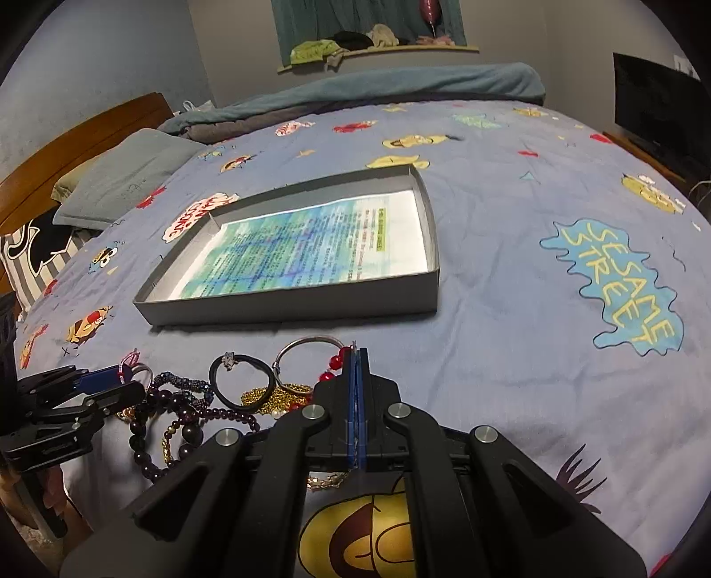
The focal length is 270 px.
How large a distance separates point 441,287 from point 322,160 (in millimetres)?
396

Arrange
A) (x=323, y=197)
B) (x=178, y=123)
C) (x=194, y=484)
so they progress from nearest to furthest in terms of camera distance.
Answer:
(x=194, y=484)
(x=323, y=197)
(x=178, y=123)

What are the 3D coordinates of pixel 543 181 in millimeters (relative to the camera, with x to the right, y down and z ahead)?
(251, -144, 274)

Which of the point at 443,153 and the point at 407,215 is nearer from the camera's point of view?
the point at 407,215

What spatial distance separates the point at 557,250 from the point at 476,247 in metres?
0.078

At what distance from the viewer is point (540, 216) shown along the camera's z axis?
0.222m

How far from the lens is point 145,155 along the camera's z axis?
2.609ft

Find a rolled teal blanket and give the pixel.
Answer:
(378, 85)

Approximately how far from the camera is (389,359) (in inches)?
6.26

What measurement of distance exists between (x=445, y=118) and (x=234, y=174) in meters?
0.557

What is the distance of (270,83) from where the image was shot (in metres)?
1.720

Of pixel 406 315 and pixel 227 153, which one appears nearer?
pixel 406 315

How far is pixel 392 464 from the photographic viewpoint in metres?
0.066

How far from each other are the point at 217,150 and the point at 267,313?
0.937 metres

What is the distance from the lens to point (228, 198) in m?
0.457

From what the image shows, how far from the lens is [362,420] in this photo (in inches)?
3.04

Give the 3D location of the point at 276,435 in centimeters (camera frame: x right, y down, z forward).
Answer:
(-2.1, 4.1, 6.7)

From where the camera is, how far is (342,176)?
30.4 cm
